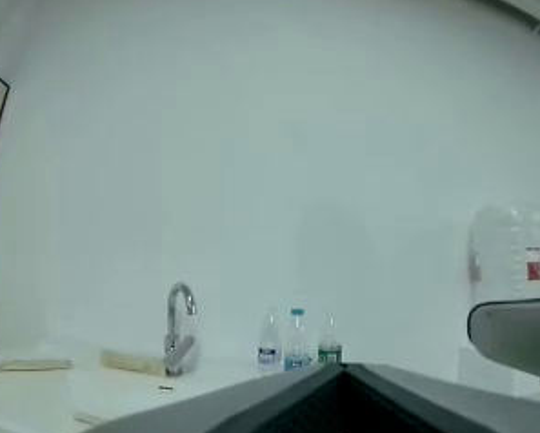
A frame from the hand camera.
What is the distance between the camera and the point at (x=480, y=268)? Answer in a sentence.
Its depth is about 71.6cm.
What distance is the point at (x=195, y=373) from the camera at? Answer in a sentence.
It's roughly 75.6cm from the lens.
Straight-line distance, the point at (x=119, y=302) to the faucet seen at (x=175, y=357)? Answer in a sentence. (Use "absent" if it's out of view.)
That's roughly 28.3cm.
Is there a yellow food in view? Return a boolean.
false
